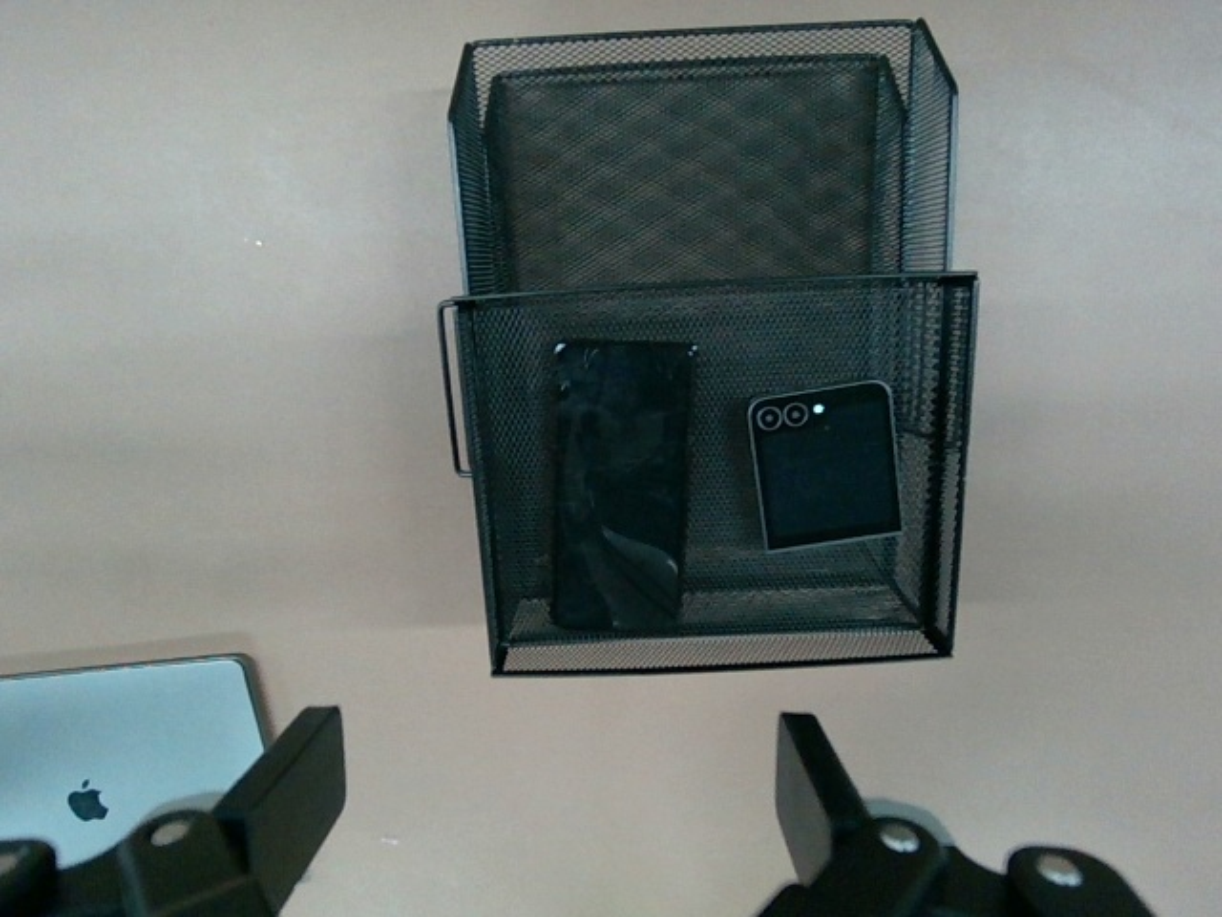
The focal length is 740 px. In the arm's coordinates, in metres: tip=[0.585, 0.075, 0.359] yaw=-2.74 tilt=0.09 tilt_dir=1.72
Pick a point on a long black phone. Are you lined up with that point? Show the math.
Long black phone: pixel (621, 484)
Going straight down, the gripper lands at: (600, 488)
Gap right in the image ≈ 0.011 m
Gap up in the image ≈ 0.002 m
Image right, in the arm's axes = (cos(yaw), sin(yaw)) = (cos(-2.74), sin(-2.74)) = (-0.920, -0.391)
Image up, in the arm's axes = (-sin(yaw), cos(yaw)) = (0.391, -0.920)
Move = gap right × image right + gap up × image up = 0.011 × (-0.920, -0.391) + 0.002 × (0.391, -0.920) = (-0.009, -0.006) m
Goal = tip + move = (0.585, 0.075) + (-0.009, -0.006) = (0.576, 0.069) m
Length of the move = √((-0.009)² + (-0.006)²) = 0.011 m
Lined up (within 0.02 m)? 0.011 < 0.02, so yes
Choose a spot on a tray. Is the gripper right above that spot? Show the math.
Tray: pixel (707, 344)
Going straight down, the gripper lands at: (600, 488)
Gap right in the image ≈ 0.055 m
Gap up in the image ≈ 0.072 m
Image right, in the arm's axes = (cos(yaw), sin(yaw)) = (cos(-2.74), sin(-2.74)) = (-0.920, -0.391)
Image up, in the arm's axes = (-sin(yaw), cos(yaw)) = (0.391, -0.920)
Move = gap right × image right + gap up × image up = 0.055 × (-0.920, -0.391) + 0.072 × (0.391, -0.920) = (-0.022, -0.088) m
Goal = tip + move = (0.585, 0.075) + (-0.022, -0.088) = (0.563, -0.013) m
Length of the move = √((-0.022)² + (-0.088)²) = 0.091 m
Lined up (within 0.02 m)? 0.091 ≥ 0.02, so no
